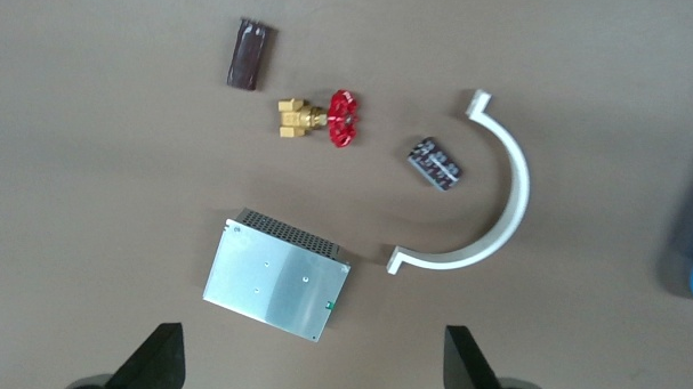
How far forward until the jaws are level with the red-handled valve?

Approximately 23.7 cm.

How far forward until the jaws are level with the dark maroon electrolytic capacitor @ (252, 37)?

Approximately 25.0 cm.

In order to align with the dark maroon electrolytic capacitor @ (252, 37), should the arm translate left or right?

Left.

